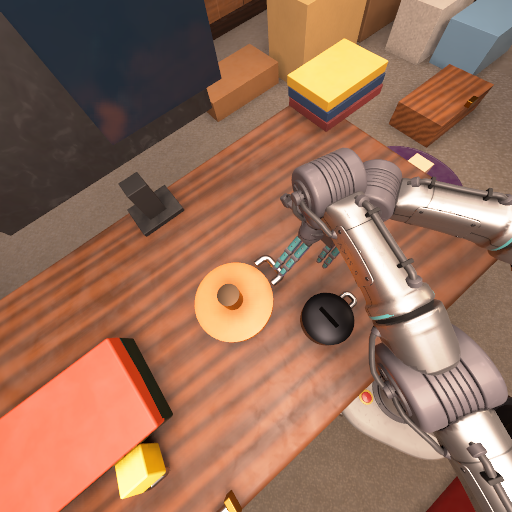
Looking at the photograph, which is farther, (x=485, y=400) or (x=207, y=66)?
(x=207, y=66)

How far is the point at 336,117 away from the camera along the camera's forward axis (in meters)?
0.65

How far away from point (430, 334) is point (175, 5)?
1.934ft

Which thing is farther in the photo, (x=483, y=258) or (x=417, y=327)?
(x=483, y=258)

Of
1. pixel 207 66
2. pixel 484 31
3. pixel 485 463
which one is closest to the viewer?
pixel 485 463

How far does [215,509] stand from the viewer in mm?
397

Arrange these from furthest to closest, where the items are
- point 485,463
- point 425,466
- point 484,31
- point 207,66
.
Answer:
point 484,31 > point 425,466 > point 207,66 > point 485,463

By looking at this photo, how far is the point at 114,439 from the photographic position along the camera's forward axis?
1.270ft

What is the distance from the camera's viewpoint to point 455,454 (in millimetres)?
211

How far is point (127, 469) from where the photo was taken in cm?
38.0

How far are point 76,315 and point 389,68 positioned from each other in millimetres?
2476

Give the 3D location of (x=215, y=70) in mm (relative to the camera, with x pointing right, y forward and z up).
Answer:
(-87, 508, 399)

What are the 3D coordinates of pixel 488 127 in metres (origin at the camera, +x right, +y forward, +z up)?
(1.488, 1.513, 0.823)

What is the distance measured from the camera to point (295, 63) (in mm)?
1683

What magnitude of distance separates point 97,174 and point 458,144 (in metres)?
1.96

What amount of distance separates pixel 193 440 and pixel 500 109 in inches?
95.85

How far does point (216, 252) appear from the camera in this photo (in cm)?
57.2

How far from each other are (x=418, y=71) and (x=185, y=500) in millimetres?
2617

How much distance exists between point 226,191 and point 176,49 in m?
0.30

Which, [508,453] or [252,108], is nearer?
[508,453]

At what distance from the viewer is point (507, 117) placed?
1.53 meters

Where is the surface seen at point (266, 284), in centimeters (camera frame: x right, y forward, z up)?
(2.3, 50.7, -6.1)

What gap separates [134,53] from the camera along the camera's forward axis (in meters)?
0.40
